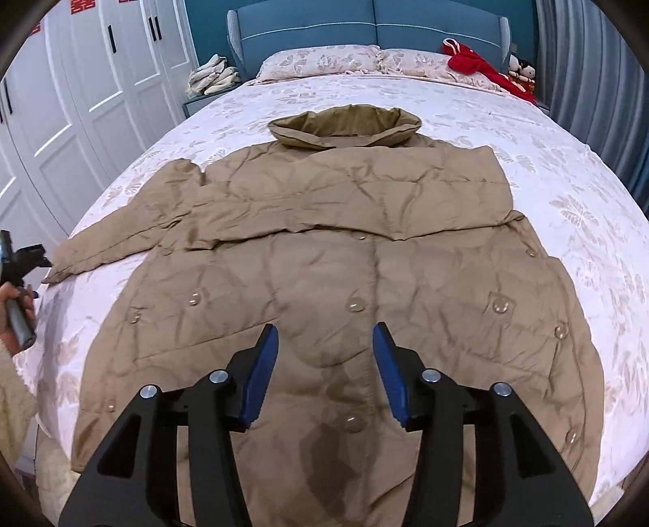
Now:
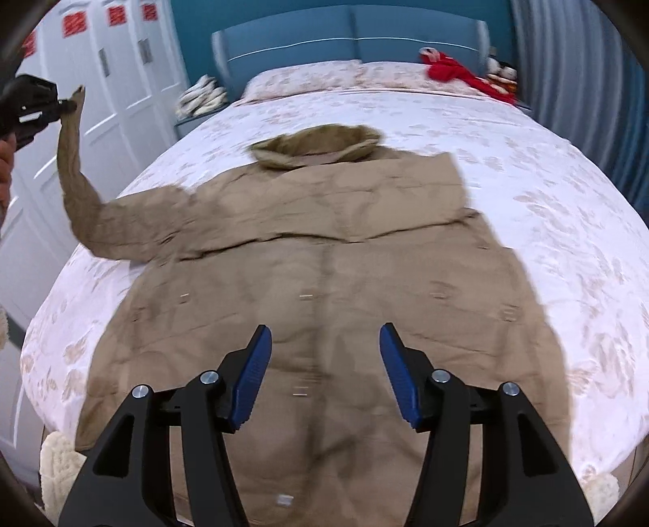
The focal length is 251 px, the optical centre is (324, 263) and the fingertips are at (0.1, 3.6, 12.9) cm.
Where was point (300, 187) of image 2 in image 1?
[333, 171]
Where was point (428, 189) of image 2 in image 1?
[474, 185]
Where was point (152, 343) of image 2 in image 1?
[155, 355]
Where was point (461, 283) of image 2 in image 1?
[517, 296]
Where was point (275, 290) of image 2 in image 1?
[312, 295]
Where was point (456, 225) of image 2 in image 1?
[504, 228]
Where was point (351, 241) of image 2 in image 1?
[396, 239]
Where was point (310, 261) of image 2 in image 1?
[351, 260]
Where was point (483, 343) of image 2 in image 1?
[538, 364]
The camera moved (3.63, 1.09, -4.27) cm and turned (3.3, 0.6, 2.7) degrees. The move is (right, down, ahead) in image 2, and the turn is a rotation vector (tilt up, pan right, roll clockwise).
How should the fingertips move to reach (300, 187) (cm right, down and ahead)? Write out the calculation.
In image 1: (333, 171)
Lens distortion: small
With the camera's turn undone = (333, 171) rotated by (-3.3, -0.6, -2.7) degrees = (326, 187)
Disparity in x = 326 - 300 = 26 px
Pixels from centre = 326 - 324 = 2 px
Depth = (focal length * move right - pixels from centre * move ahead) / disparity = (251 * 3.63 - 2 * (-4.27)) / 26 = (911.13 - (-8.54)) / 26 = 919.67 / 26 = 35.4 cm
Right of the camera ≈ -3.5 cm
Down from the camera ≈ -11.2 cm
Offset = (right, down, depth) - fingertips = (-3.5, -11.2, 35.4) - (0.1, 3.6, 12.9) = (-3.6, -14.8, 22.5) cm
Is that point where the fingertips would close? no
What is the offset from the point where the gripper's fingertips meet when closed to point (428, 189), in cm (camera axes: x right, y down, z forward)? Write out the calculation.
In image 1: (474, 185)
Lens distortion: too large to triangulate
Depth ≈ 31.0 cm
Right of the camera ≈ 14.1 cm
Down from the camera ≈ -10.1 cm
Offset = (right, down, depth) - fingertips = (14.1, -10.1, 31.0) - (0.1, 3.6, 12.9) = (14.0, -13.7, 18.1) cm
Is that point where the fingertips would close? no
